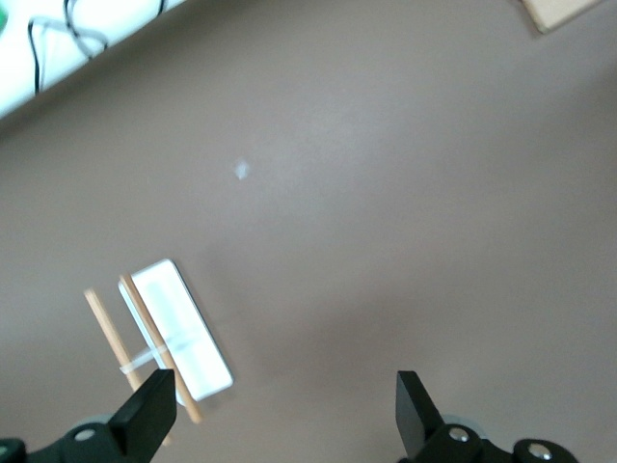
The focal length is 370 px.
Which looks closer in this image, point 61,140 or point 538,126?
point 538,126

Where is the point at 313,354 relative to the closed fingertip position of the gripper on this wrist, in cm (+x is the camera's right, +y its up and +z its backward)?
(1.4, -13.9, -47.0)

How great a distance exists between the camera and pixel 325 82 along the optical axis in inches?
23.49

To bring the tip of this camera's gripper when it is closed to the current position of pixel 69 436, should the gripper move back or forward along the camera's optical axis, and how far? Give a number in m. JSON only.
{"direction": "back", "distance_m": 0.063}

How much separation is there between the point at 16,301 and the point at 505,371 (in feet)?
2.81

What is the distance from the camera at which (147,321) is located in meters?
0.55

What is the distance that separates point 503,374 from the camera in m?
0.62

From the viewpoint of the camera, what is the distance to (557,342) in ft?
1.99

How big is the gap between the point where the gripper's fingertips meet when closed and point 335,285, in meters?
0.46

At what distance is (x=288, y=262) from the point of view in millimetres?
624

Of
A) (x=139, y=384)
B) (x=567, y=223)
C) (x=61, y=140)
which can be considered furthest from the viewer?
(x=61, y=140)

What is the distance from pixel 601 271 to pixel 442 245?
0.840 ft

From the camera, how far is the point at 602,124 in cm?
57.6

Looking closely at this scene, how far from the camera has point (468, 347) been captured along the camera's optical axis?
0.62m

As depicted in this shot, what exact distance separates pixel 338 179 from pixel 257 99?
0.18 meters

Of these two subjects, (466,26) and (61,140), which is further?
(61,140)

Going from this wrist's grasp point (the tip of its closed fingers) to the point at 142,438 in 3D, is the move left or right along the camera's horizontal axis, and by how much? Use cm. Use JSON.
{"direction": "left", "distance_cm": 4.5}

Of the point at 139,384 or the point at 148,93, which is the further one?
the point at 148,93

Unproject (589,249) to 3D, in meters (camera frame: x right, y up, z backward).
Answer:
(0.445, -0.022, -0.592)

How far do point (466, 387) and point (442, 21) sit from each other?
592 mm

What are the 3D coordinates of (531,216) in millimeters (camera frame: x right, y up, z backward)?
(352, 31, -594)

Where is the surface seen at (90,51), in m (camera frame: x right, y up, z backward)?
(-0.361, 0.300, -0.604)

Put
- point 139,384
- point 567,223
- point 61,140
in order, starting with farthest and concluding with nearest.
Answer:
point 61,140 → point 567,223 → point 139,384

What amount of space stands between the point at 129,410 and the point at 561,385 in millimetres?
709

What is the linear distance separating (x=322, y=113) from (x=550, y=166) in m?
0.37

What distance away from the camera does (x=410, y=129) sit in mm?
595

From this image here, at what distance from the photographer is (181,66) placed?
1.995ft
